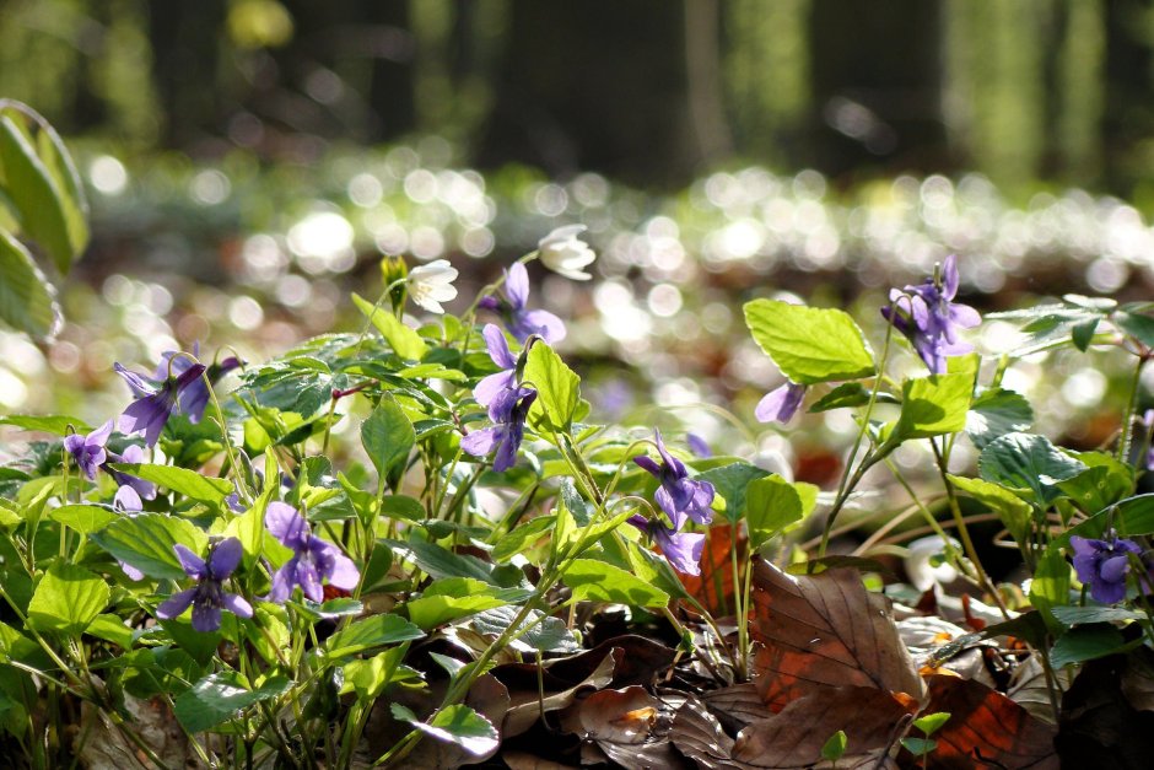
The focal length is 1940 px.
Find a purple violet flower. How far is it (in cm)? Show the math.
Position in the image: (933, 317)
Endpoints: (928, 278), (939, 373)
Size in the image = √((939 − 928)² + (373 − 278)²) = 96 px
True size ≈ 2.1 cm
Distance from the camera = focal length × true size ÷ size in the image = 1940 × 2.1 ÷ 96 = 42.4 cm
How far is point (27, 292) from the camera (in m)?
0.521
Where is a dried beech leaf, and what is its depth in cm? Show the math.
Position in the image: (825, 636)
Endpoints: (755, 612), (920, 678)
Size in the image = √((920 − 755)² + (678 − 612)²) = 178 px
True size ≈ 3.7 cm
Distance from the camera = focal length × true size ÷ size in the image = 1940 × 3.7 ÷ 178 = 40.3 cm
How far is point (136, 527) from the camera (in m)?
0.351
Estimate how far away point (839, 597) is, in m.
0.409
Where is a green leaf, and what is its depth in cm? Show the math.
Position in the image: (809, 342)
Endpoints: (745, 315), (874, 370)
Size in the image = √((874 − 745)² + (370 − 315)²) = 140 px
True size ≈ 3.0 cm
Distance from the camera = focal length × true size ÷ size in the image = 1940 × 3.0 ÷ 140 = 41.6 cm
